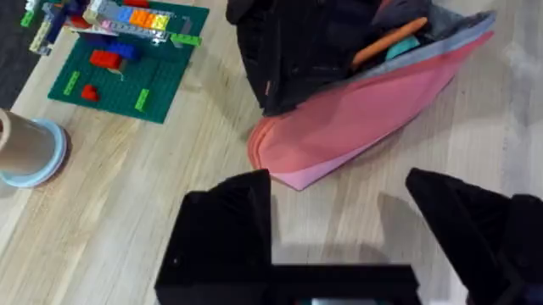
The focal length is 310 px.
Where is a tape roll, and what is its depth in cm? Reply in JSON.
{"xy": [25, 147], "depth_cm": 30.6}
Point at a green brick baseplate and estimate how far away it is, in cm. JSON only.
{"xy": [128, 71], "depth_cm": 36.9}
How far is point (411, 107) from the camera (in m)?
0.258
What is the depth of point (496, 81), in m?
0.306
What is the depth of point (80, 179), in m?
0.337
